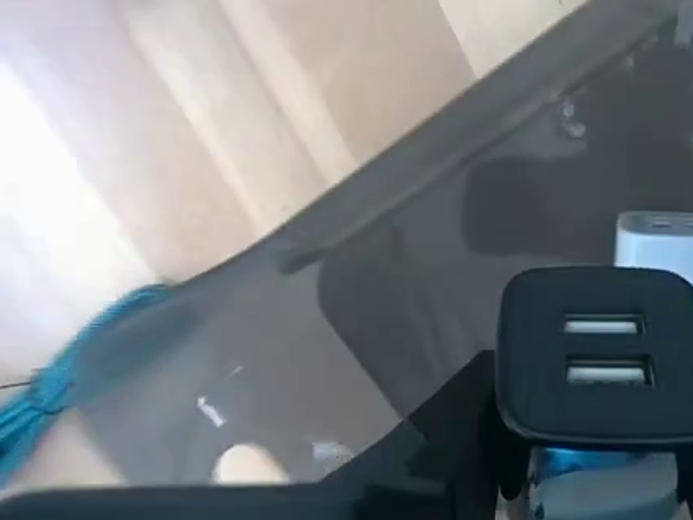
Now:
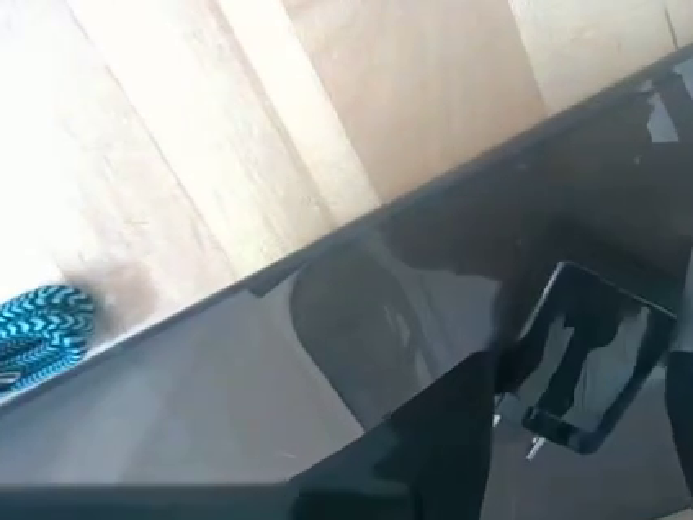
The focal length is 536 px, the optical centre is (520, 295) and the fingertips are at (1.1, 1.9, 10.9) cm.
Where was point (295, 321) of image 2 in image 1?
[322, 302]
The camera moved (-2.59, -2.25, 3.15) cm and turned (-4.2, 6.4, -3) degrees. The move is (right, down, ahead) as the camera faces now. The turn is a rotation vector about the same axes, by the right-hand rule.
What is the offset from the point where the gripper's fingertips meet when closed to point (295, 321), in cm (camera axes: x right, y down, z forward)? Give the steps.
Same point in image 1: (322, 302)
Lens distortion: small
With the camera's turn undone = (322, 302) rotated by (4.2, -6.4, 3) degrees = (251, 249)
Shift in y = 249 - 321 = -72 px
Pixels from centre = 249 - 295 = -46 px
Depth = (focal length × move down - pixels from centre × move ahead) / shift = (536 × (-2.25) - (-46) × 3.15) / (-72) = (-1206 - (-144.9)) / (-72) = -1061.1 / (-72) = 14.7 cm
Right of the camera = (x - centre x) × depth / focal length = (295 - 520) × 14.7 / 536 = -6.2 cm
Down from the camera = (y - centre y) × depth / focal length = (321 - 295) × 14.7 / 536 = 0.7 cm
From the fingertips = (right, down, depth) - fingertips = (-6.2, 0.7, 14.7) - (1.1, 1.9, 10.9) = (-7.3, -1.2, 3.8) cm
If I closed now, would that point be between the fingertips? no
